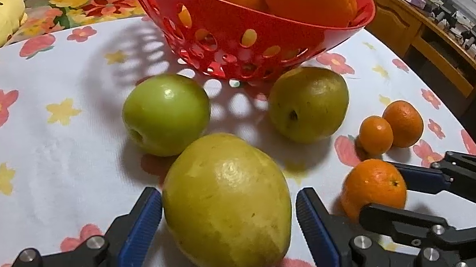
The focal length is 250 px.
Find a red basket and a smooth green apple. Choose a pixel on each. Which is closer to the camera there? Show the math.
Red basket: pixel (229, 39), depth: about 15.0 cm
Smooth green apple: pixel (167, 110), depth: about 13.0 cm
Comparison: 13.0 < 15.0
Closer: smooth green apple
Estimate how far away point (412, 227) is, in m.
0.100
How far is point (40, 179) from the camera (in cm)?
12.8
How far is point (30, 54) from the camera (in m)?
0.205
